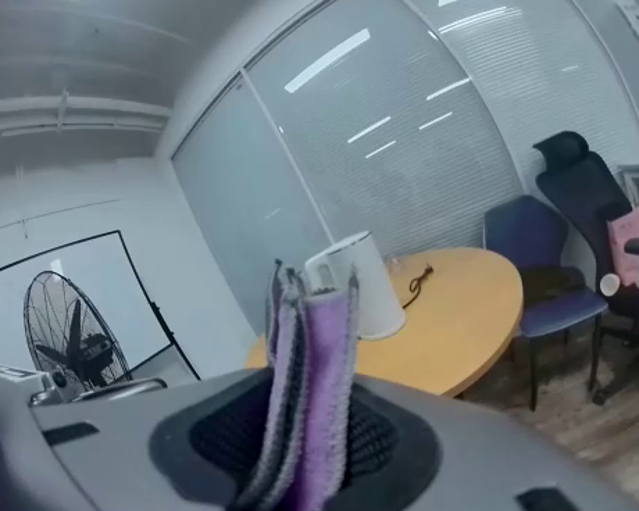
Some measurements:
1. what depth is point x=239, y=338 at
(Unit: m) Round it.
Looks like 1.7 m.
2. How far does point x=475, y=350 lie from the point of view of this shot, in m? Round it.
Looks like 0.3 m.
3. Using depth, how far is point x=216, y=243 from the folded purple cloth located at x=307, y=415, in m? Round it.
They're about 1.9 m apart.
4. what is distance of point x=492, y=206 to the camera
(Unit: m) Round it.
The depth is 0.9 m.
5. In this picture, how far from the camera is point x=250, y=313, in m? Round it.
The depth is 1.8 m.
